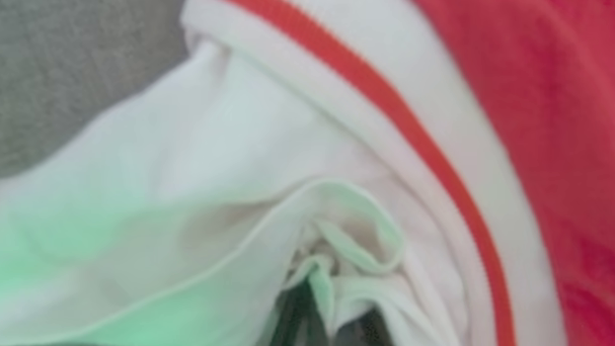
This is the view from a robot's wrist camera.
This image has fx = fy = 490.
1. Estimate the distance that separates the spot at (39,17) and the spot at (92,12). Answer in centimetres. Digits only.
1.1
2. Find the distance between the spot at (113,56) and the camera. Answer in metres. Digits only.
0.113
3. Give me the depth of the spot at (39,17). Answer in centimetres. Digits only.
11.4
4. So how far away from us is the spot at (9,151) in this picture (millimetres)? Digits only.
107
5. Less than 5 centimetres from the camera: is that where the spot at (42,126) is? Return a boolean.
false
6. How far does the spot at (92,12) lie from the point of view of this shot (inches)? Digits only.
4.5
